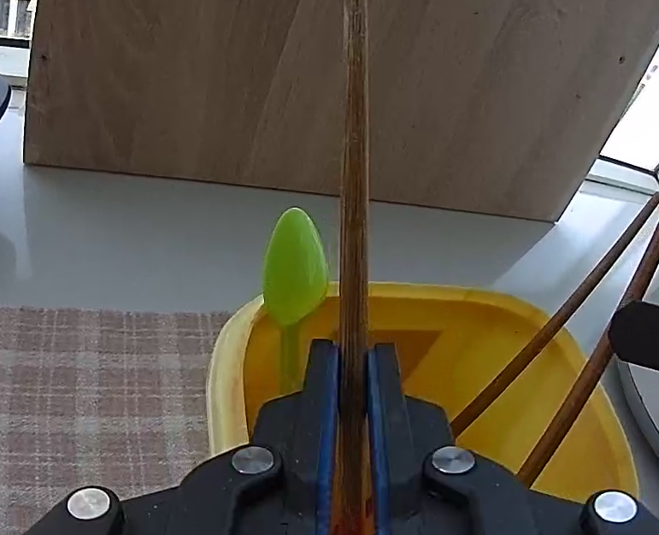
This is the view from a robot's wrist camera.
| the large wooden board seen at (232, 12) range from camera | 31.6 cm |
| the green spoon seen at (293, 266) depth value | 15.2 cm |
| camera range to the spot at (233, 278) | 35.2 cm |
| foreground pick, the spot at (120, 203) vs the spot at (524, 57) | the spot at (120, 203) |
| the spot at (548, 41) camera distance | 40.5 cm |
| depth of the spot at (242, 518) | 7.3 cm |
